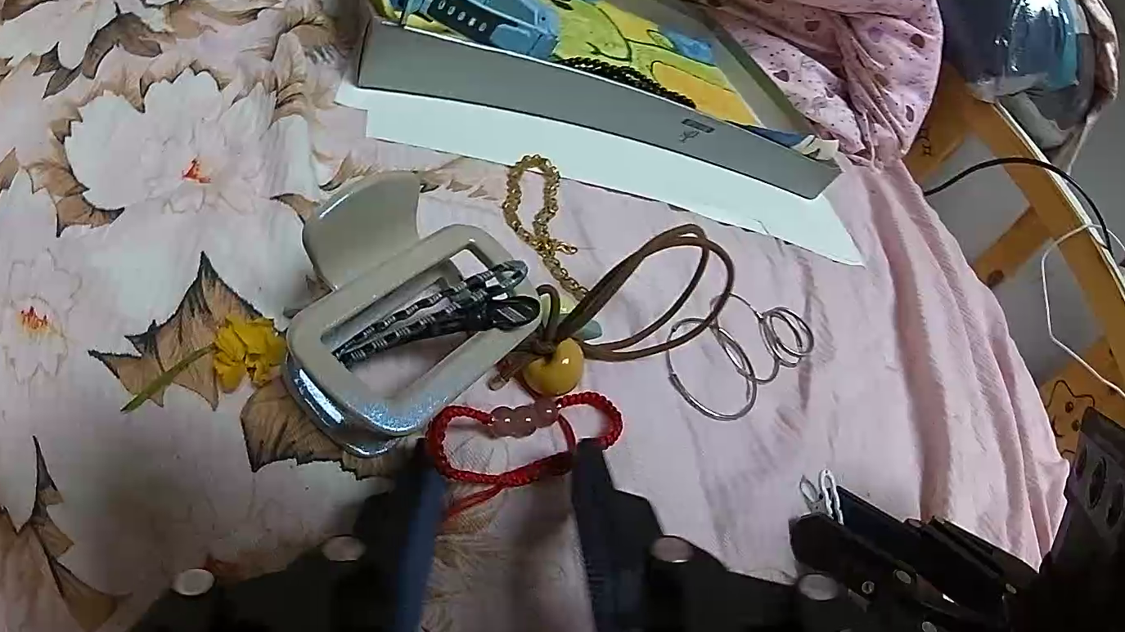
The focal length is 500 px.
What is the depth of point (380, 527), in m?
0.08
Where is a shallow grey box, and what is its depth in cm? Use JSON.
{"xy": [398, 57], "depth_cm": 19.4}
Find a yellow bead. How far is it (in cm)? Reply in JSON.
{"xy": [556, 374], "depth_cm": 14.0}
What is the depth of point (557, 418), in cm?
14.3
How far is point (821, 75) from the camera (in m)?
0.44
